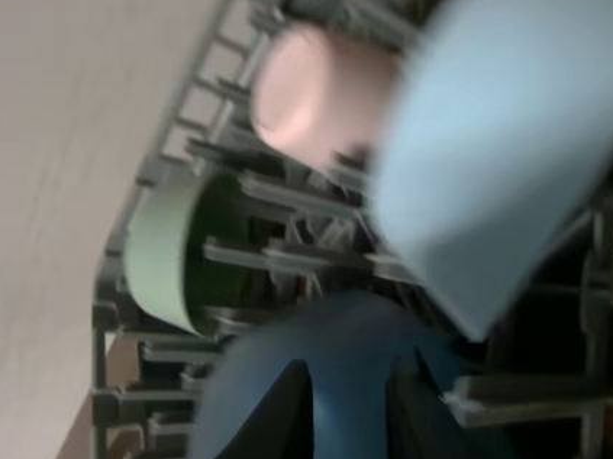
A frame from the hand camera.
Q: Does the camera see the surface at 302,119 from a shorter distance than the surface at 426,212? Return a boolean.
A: false
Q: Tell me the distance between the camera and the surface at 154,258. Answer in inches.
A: 12.0
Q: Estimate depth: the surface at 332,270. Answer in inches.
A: 9.6
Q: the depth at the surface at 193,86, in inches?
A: 15.5
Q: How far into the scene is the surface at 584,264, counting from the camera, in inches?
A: 7.0
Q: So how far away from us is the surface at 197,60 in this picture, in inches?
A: 14.7
